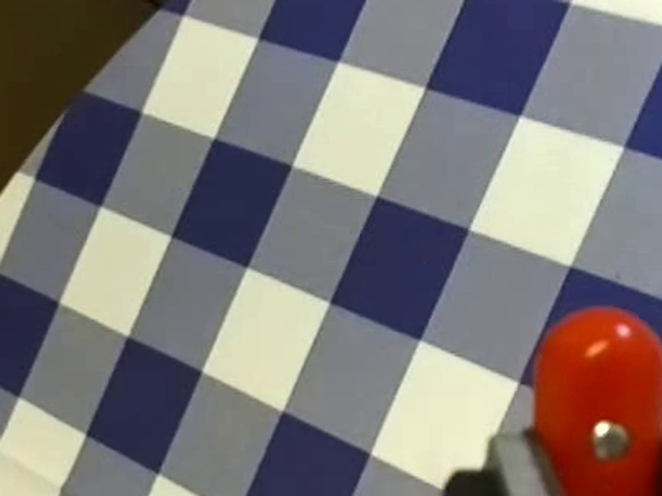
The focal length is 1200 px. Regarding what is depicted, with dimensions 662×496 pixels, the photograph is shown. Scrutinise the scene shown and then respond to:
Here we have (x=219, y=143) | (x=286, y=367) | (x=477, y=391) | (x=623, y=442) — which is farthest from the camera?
(x=219, y=143)

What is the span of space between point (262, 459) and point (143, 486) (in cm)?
5.7

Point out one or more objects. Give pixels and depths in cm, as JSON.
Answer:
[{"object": "orange spoon", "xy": [600, 375], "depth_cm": 15.8}]

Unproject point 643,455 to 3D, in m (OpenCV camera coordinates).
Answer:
(0.042, 0.028, 0.158)

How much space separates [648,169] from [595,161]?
0.064ft

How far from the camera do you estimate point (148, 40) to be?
54.7 centimetres

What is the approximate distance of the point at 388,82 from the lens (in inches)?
18.92

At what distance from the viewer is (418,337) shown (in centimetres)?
44.4

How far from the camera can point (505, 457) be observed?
0.16 metres

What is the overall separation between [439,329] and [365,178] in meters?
0.07

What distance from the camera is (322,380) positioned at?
1.503ft

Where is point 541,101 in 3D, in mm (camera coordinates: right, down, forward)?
(77, -53, 445)

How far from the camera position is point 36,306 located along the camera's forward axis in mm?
540

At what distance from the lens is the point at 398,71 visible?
0.48 meters

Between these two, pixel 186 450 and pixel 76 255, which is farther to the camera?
pixel 76 255

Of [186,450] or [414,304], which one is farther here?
[186,450]

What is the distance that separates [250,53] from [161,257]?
0.09 meters

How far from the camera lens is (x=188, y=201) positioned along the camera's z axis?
1.686 feet
